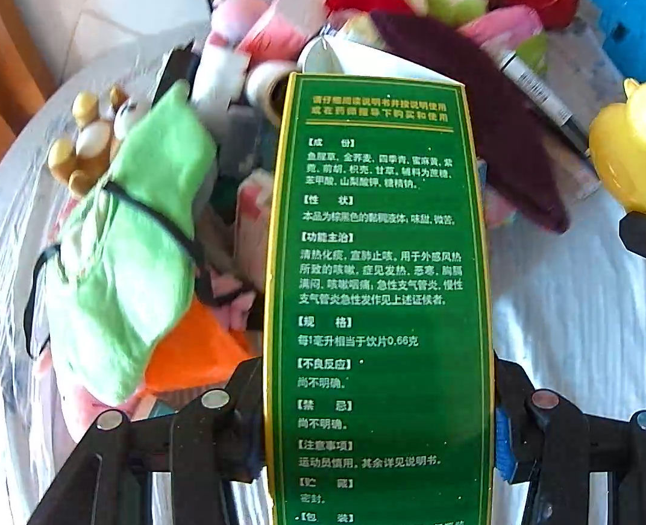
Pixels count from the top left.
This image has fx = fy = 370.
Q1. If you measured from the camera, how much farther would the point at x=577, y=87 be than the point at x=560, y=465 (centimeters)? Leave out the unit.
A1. 29.5

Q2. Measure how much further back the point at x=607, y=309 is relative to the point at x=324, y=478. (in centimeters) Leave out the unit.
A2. 16.0

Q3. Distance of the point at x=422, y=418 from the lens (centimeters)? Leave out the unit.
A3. 8.1

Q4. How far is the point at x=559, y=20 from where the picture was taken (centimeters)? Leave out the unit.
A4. 39.1

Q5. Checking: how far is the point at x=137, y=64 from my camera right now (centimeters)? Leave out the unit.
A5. 55.5

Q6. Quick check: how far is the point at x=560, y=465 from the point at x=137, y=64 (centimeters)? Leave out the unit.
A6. 75.4

